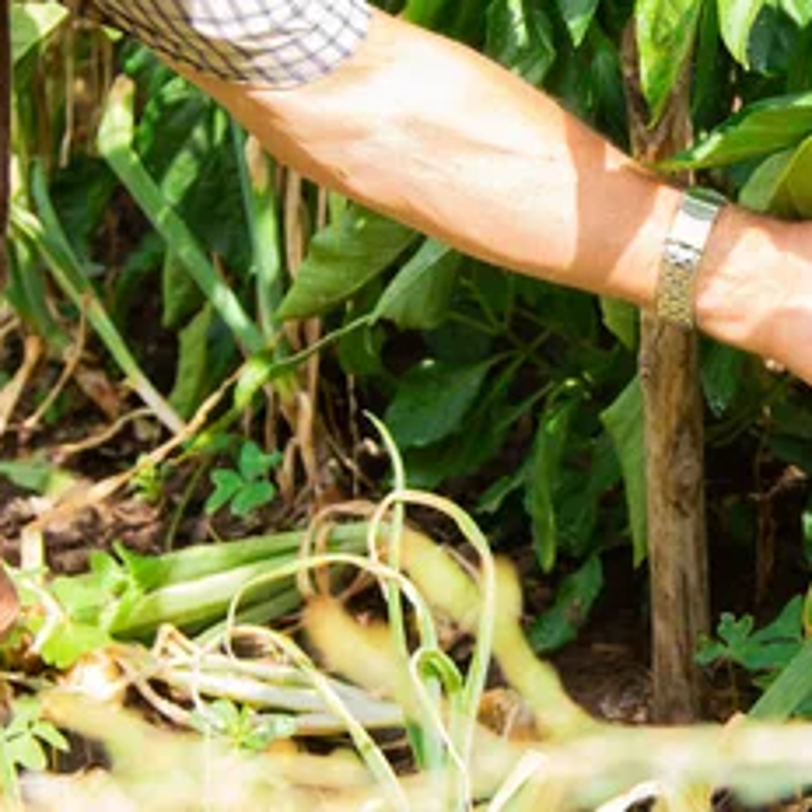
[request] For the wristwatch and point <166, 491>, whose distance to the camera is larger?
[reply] Point <166, 491>.
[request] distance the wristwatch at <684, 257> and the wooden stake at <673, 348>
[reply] Roughly 0.5 feet.
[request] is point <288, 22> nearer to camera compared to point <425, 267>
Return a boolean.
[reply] True
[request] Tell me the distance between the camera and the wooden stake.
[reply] Roughly 7.7 feet.
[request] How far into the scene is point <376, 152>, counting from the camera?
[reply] Roughly 7.1 feet.
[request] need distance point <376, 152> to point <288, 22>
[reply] Roughly 0.3 feet.
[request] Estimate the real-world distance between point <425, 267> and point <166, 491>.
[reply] Roughly 1.5 feet.
